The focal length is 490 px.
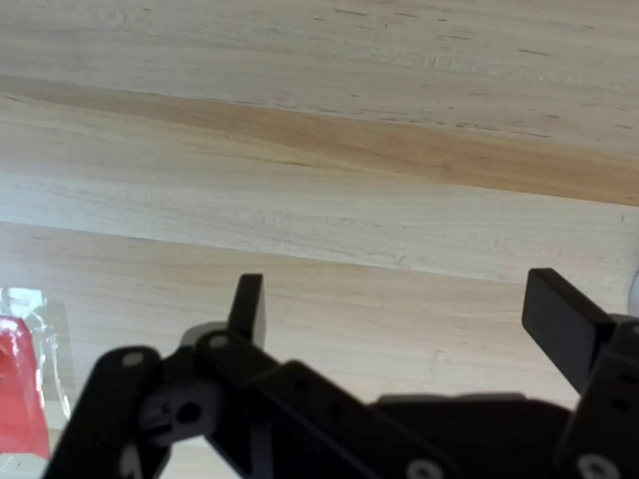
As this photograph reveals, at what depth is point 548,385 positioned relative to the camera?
0.388 metres

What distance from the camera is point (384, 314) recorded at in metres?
0.363

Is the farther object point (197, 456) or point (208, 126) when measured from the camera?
point (197, 456)

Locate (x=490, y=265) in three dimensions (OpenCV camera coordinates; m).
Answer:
(0.118, 0.018, 0.342)

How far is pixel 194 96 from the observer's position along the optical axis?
298 millimetres

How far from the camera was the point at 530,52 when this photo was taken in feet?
0.924

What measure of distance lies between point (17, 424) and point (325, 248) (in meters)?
0.328

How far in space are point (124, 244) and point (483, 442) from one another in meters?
0.310

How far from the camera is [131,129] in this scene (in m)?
0.308

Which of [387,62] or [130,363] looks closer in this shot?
[130,363]

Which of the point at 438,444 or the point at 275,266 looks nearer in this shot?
the point at 438,444

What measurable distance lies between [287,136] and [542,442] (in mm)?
249

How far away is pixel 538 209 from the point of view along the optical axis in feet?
1.060

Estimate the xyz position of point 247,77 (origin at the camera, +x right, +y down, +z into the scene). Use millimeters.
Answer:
(-44, -97, 292)

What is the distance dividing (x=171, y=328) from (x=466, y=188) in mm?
241

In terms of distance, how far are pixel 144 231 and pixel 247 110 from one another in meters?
0.115

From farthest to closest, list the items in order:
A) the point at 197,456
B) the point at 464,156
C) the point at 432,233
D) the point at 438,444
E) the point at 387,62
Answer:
the point at 197,456 → the point at 432,233 → the point at 464,156 → the point at 387,62 → the point at 438,444

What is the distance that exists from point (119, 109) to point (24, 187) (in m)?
0.093

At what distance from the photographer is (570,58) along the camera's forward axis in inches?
11.14

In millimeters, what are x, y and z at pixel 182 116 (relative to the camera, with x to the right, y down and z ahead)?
(-86, -78, 303)

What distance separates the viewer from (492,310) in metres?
0.358

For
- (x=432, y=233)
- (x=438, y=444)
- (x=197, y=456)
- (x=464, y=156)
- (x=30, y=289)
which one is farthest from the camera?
(x=197, y=456)

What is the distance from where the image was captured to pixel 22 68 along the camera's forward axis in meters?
0.294
